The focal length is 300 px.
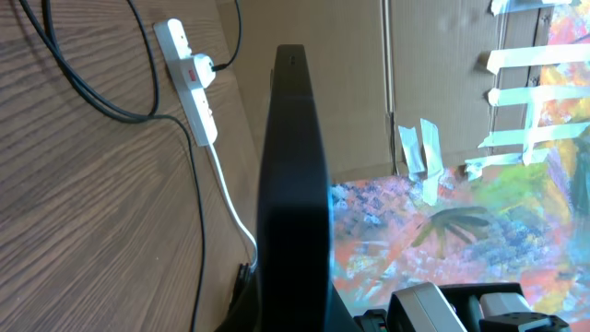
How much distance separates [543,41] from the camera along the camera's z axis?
0.85 m

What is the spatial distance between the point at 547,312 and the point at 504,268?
1.206 feet

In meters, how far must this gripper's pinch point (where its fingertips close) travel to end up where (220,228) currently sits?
0.51

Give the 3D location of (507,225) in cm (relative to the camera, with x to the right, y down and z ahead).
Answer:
(81.2, 22.6, 113.8)

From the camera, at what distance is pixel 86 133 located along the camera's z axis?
0.937 ft

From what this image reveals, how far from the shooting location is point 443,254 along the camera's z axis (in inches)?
47.21

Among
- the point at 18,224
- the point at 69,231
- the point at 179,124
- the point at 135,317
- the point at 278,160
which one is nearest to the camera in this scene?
the point at 278,160

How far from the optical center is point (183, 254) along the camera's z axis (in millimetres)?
428

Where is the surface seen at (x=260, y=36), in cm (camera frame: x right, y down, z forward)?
(-9.8, -36.1, 82.9)

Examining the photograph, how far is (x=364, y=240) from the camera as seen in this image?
3.814ft

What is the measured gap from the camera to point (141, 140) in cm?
37.0

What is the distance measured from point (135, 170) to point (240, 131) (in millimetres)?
476

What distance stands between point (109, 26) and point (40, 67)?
0.404 ft

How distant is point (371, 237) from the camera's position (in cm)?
115.5

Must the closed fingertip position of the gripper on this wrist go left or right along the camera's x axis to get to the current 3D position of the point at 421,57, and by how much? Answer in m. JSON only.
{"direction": "right", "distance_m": 0.364}

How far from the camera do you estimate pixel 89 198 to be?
10.92 inches

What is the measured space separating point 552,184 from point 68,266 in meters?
1.38

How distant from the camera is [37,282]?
0.716ft

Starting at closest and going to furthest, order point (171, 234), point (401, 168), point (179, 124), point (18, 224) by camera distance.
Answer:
point (18, 224)
point (171, 234)
point (179, 124)
point (401, 168)

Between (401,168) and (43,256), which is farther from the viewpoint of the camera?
(401,168)

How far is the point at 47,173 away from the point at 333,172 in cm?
84.7

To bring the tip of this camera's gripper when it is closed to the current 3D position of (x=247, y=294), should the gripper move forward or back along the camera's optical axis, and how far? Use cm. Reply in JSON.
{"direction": "back", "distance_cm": 2.6}

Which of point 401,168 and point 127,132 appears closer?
point 127,132

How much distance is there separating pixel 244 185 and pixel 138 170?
42.9 cm

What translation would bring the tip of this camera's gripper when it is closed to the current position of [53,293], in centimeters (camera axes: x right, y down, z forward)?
(-18.6, 6.5, 13.3)

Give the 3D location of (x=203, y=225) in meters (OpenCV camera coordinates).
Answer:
(-0.156, 0.099, 0.504)

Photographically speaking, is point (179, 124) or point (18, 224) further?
point (179, 124)
